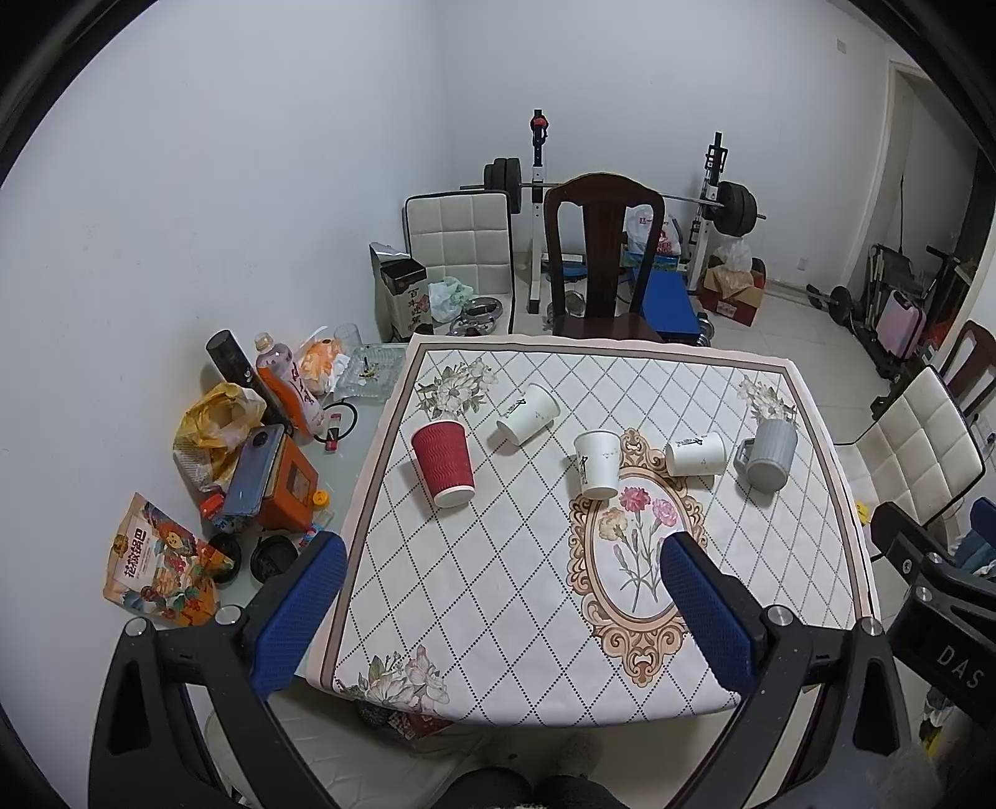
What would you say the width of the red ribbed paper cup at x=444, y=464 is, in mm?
Around 80 mm

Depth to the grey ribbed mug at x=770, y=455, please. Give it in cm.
Around 49.5 cm

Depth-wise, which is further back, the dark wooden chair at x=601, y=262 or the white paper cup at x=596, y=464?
The dark wooden chair

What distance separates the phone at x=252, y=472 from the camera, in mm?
Around 471 mm

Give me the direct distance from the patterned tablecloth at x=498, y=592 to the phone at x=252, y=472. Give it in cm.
Around 39.3 cm

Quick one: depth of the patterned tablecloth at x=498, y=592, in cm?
Around 48.2 cm

